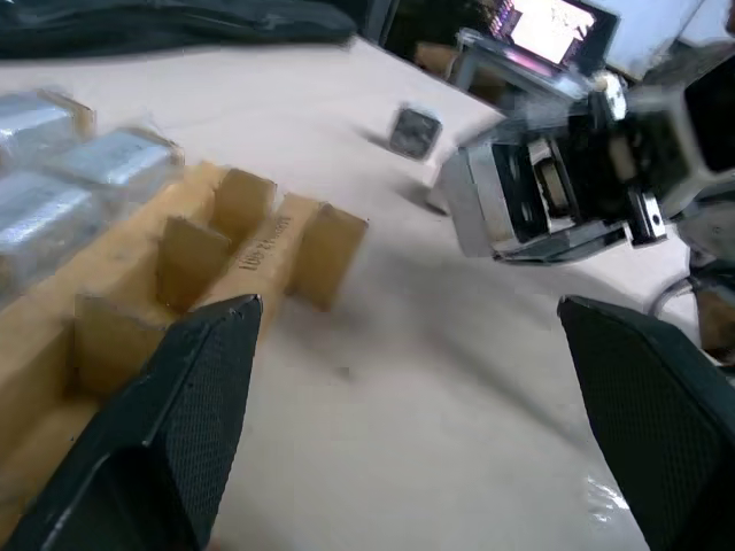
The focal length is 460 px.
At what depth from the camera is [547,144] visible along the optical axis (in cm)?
18.6

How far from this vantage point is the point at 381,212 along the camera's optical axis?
12.36 inches

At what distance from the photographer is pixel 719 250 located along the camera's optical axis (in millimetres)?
260

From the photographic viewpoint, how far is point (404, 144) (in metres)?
0.41

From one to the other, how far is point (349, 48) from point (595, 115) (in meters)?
0.62

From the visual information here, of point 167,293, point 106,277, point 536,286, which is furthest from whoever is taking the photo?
point 536,286

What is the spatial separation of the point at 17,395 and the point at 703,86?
0.786 feet

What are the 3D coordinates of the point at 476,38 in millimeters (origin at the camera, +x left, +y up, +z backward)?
(-291, 648, -1197)

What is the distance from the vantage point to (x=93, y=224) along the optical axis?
0.15m

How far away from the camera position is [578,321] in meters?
0.09

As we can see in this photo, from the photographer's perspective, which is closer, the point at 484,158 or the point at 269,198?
the point at 484,158

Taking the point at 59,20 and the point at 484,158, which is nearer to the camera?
the point at 484,158

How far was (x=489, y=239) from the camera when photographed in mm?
165

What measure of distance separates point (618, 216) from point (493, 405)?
0.10 metres

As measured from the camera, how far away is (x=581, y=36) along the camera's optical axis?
123.3 cm

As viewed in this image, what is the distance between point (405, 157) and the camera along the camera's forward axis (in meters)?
0.41

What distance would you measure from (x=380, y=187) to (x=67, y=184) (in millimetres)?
230

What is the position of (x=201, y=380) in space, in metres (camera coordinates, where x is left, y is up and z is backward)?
(0.025, -0.015, -0.069)

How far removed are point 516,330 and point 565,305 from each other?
0.17 meters

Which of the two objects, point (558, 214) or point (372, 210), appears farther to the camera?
point (372, 210)

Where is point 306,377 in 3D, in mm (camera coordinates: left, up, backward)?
(25, -39, -182)

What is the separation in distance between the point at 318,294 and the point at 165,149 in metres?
0.09

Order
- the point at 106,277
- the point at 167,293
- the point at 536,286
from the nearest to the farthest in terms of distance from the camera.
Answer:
the point at 106,277, the point at 167,293, the point at 536,286
